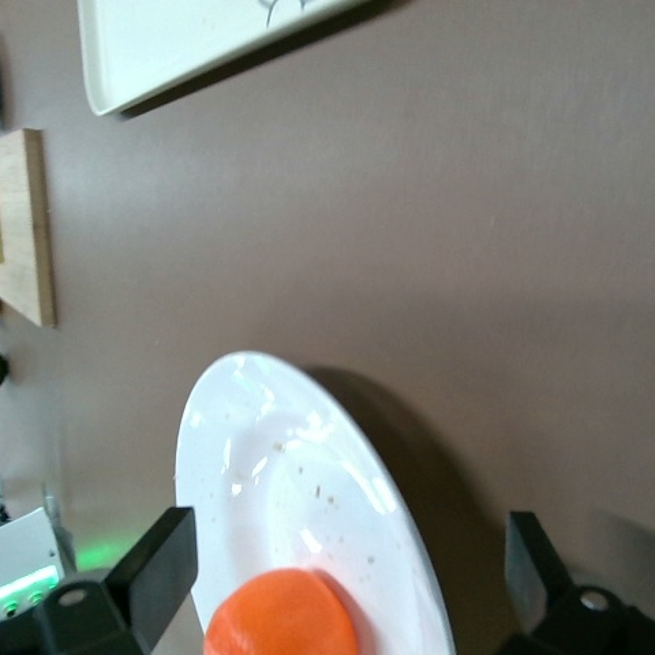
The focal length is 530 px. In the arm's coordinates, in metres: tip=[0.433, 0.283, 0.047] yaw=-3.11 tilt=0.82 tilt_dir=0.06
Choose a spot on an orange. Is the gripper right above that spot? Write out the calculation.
Orange: at (285, 613)
Where the gripper would land: (407, 498)
Error right in the picture ≈ -0.076 m
Error up in the picture ≈ -0.081 m
Picture right, in the arm's axes = (cos(yaw), sin(yaw)) = (cos(-3.11), sin(-3.11)) = (-1.000, -0.032)
Picture up, in the arm's axes = (-sin(yaw), cos(yaw)) = (0.032, -1.000)
Move = error right · picture right + error up · picture up = -0.076 · (-1.000, -0.032) + (-0.081) · (0.032, -1.000) = (0.073, 0.083) m
Target = tip + move = (0.433, 0.283) + (0.073, 0.083) = (0.506, 0.366) m
Length of the move = √(0.073² + 0.083²) = 0.111 m
Lined up (within 0.02 m)? 0.111 ≥ 0.02, so no
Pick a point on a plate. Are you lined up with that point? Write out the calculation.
Plate: at (285, 483)
Where the gripper would land: (407, 498)
Error right in the picture ≈ -0.123 m
Error up in the picture ≈ -0.042 m (as if seen from straight overhead; perspective puts the point's pixel above the landing spot)
Picture right, in the arm's axes = (cos(yaw), sin(yaw)) = (cos(-3.11), sin(-3.11)) = (-1.000, -0.032)
Picture up, in the arm's axes = (-sin(yaw), cos(yaw)) = (0.032, -1.000)
Move = error right · picture right + error up · picture up = -0.123 · (-1.000, -0.032) + (-0.042) · (0.032, -1.000) = (0.122, 0.046) m
Target = tip + move = (0.433, 0.283) + (0.122, 0.046) = (0.555, 0.329) m
Length of the move = √(0.122² + 0.046²) = 0.130 m
Lined up (within 0.02 m)? 0.130 ≥ 0.02, so no
